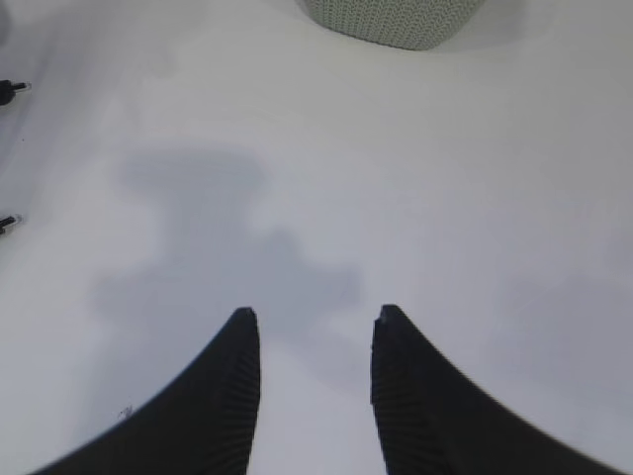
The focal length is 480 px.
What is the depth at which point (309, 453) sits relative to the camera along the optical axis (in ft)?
0.94

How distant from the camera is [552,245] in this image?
346 mm

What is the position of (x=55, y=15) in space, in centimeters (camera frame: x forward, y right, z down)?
(36.8, -19.7, -15.3)

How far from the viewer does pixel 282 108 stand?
1.187 feet

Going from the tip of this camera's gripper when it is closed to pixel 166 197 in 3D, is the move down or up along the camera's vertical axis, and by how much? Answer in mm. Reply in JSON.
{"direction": "up", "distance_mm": 40}

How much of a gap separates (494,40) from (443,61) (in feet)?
0.17

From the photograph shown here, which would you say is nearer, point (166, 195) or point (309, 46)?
point (166, 195)

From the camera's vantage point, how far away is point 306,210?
0.34 meters

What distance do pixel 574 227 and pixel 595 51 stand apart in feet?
0.54

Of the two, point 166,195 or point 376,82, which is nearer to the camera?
point 166,195

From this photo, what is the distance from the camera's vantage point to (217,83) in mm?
363

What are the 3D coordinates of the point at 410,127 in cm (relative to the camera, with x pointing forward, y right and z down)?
(36.8, 7.0, -7.0)

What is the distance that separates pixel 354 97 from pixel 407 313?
16.6cm

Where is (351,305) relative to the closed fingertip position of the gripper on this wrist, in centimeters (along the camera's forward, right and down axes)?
(19.7, 2.3, 3.1)

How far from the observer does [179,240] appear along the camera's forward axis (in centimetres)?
32.1

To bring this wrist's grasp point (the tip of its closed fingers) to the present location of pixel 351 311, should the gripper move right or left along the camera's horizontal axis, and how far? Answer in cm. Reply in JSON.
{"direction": "right", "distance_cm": 2.3}

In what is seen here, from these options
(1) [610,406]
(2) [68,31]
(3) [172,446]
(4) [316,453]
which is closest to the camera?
(3) [172,446]

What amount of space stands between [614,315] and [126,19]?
16.26 inches

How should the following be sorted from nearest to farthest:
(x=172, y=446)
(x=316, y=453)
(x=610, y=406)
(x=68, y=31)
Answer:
(x=172, y=446) < (x=316, y=453) < (x=610, y=406) < (x=68, y=31)

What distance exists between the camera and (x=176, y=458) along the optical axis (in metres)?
0.06

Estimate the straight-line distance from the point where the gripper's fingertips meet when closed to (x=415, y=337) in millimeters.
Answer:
31

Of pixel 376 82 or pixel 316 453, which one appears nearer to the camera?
pixel 316 453

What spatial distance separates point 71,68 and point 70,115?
3.9cm

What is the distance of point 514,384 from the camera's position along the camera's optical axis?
0.31 meters

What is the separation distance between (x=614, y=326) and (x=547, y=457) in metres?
0.32

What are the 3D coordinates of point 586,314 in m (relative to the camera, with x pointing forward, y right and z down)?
(0.332, 0.182, 0.065)

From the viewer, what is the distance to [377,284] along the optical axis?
1.063 ft
